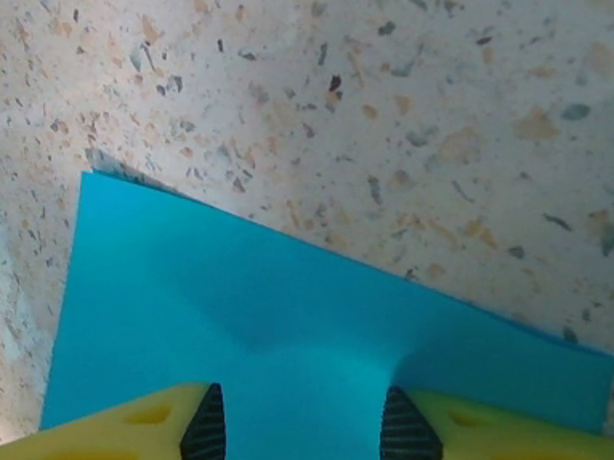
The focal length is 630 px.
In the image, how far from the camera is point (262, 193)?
0.314 feet

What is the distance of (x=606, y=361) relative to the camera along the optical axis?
0.071 meters

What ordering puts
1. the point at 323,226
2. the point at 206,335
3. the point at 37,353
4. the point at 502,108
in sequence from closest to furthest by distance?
the point at 502,108, the point at 323,226, the point at 206,335, the point at 37,353

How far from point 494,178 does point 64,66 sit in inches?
3.33

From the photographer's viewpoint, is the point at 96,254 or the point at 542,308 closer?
the point at 542,308

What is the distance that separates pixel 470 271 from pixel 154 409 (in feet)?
0.142

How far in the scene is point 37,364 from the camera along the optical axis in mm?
178

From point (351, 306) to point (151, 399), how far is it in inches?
1.17

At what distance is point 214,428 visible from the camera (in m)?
0.089

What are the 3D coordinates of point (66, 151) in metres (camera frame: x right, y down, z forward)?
(-0.049, -0.016, 0.127)

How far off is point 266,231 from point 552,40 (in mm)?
51

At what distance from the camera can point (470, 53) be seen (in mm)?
67

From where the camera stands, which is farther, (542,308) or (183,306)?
(183,306)

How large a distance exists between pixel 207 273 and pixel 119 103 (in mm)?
34

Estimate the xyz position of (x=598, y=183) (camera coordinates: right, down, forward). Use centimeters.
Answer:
(3.0, -0.5, 6.4)

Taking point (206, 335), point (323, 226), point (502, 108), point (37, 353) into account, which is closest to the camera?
point (502, 108)

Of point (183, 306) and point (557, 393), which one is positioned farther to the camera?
point (183, 306)

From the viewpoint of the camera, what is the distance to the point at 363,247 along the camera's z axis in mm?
87

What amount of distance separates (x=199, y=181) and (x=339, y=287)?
0.031 m

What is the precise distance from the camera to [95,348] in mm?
139

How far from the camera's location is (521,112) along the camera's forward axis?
0.066 m

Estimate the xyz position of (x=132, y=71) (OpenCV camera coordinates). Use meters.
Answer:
(-0.030, -0.027, 0.104)

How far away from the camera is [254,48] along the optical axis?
0.282 ft
